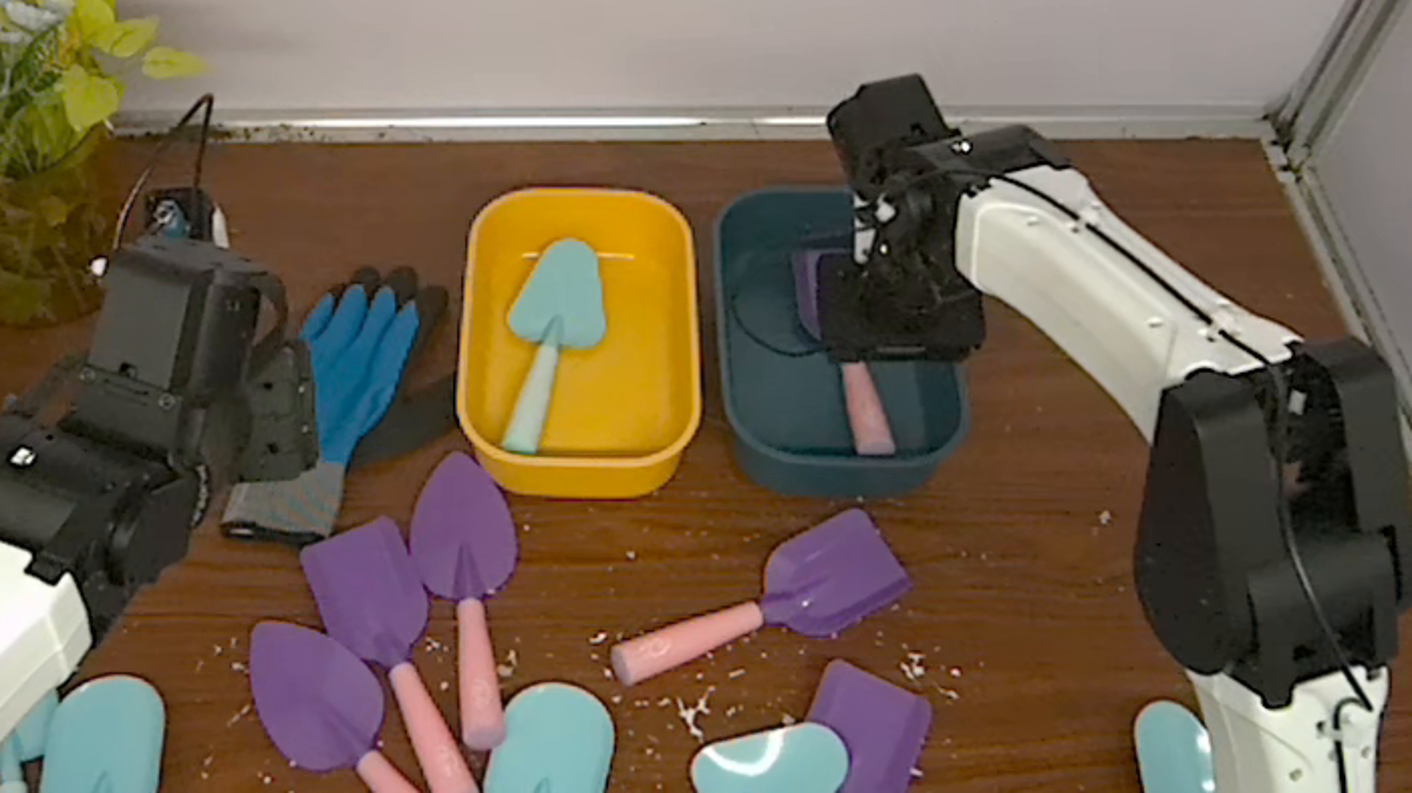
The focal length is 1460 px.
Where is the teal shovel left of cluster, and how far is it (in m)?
(562, 300), 1.105 m
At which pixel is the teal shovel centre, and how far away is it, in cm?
(542, 777), 88.1 cm
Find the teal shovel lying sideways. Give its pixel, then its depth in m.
(760, 787), 0.876 m
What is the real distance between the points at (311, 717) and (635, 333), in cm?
36.2
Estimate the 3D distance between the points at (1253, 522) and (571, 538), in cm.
49.4
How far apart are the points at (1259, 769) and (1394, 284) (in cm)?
70.8
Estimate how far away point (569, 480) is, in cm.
100.4
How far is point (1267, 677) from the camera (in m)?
0.589
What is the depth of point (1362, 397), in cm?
58.2
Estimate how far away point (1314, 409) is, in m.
0.615
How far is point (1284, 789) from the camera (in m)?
0.609
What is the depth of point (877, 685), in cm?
90.2
